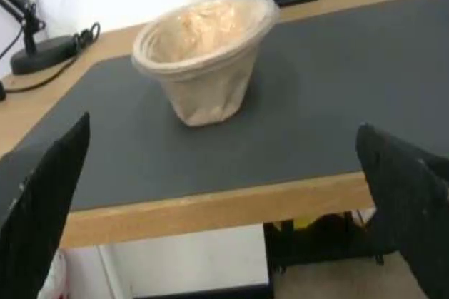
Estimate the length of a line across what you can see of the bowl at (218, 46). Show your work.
Actual span ≈ 14.3 cm
Opposite edges: (165, 91), (272, 1)
Apparent span = sqrt((272 - 165)^2 + (91 - 1)^2) = 140 px
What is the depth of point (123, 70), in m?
0.575
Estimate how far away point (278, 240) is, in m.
1.277
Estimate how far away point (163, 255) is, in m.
1.187
